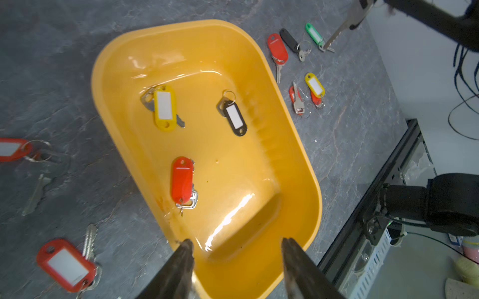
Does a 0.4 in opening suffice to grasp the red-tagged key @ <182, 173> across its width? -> nope
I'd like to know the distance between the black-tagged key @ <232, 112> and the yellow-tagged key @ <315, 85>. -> 7.3 in
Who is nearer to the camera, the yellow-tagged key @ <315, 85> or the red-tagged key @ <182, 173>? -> the red-tagged key
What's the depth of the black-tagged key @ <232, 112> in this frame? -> 9.0 in
